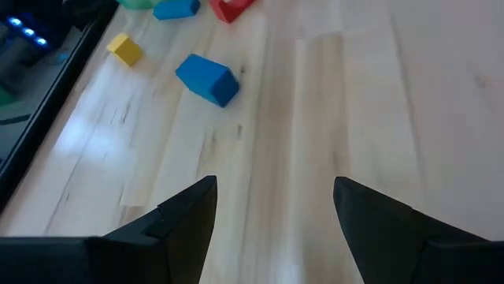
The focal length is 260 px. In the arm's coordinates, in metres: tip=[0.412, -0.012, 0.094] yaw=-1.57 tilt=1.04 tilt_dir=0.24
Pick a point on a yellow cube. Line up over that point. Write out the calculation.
Yellow cube: pixel (128, 52)
Going straight down, the gripper lands at: (314, 239)
Error right in the picture ≈ -0.213 m
Error up in the picture ≈ 0.262 m
Picture right, in the arm's axes = (cos(yaw), sin(yaw)) = (cos(-1.57), sin(-1.57)) = (0.001, -1.000)
Picture up, in the arm's axes = (-sin(yaw), cos(yaw)) = (1.000, 0.001)
Move = error right * picture right + error up * picture up = -0.213 * (0.001, -1.000) + 0.262 * (1.000, 0.001) = (0.262, 0.213) m
Goal = tip + move = (0.412, -0.012) + (0.262, 0.213) = (0.674, 0.201) m
Distance to move = sqrt(0.262^2 + 0.213^2) = 0.338 m
Lined up already (within 0.02 m)? 0.338 >= 0.02, so no
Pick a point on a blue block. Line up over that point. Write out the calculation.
Blue block: pixel (207, 77)
Going straight down, the gripper lands at: (314, 239)
Error right in the picture ≈ -0.073 m
Error up in the picture ≈ 0.145 m
Picture right, in the arm's axes = (cos(yaw), sin(yaw)) = (cos(-1.57), sin(-1.57)) = (0.001, -1.000)
Picture up, in the arm's axes = (-sin(yaw), cos(yaw)) = (1.000, 0.001)
Move = error right * picture right + error up * picture up = -0.073 * (0.001, -1.000) + 0.145 * (1.000, 0.001) = (0.145, 0.073) m
Goal = tip + move = (0.412, -0.012) + (0.145, 0.073) = (0.557, 0.061) m
Distance to move = sqrt(0.145^2 + 0.073^2) = 0.162 m
Lined up already (within 0.02 m)? 0.162 >= 0.02, so no
